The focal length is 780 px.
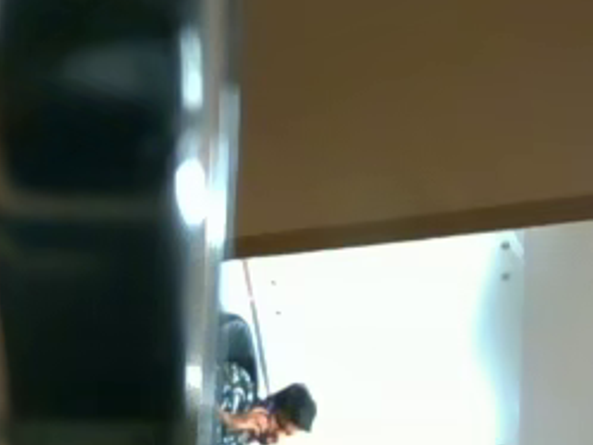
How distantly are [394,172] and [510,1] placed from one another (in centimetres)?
22.8

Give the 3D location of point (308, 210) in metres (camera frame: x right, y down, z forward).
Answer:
(0.011, -0.015, 0.962)

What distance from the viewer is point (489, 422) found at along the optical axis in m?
3.398

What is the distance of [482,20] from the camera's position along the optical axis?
911mm

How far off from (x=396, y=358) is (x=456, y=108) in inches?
94.46

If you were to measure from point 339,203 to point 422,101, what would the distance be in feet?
0.503

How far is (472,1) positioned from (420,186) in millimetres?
220

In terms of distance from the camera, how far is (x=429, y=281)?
124.24 inches

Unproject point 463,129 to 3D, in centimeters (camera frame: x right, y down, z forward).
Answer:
(19.0, -11.0, 95.4)

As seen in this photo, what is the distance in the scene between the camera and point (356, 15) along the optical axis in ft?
2.902

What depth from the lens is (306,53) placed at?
2.926ft

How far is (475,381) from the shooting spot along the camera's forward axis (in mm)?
3330

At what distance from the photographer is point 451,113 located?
94.5 cm

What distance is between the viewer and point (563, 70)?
0.949 meters

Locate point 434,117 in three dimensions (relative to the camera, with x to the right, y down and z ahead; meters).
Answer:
(0.156, -0.123, 0.945)

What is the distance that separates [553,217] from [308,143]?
1.028 feet

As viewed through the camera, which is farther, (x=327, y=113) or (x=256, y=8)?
(x=327, y=113)

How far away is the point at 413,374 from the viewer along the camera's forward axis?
3274 millimetres

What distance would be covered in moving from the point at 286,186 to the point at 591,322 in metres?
2.628
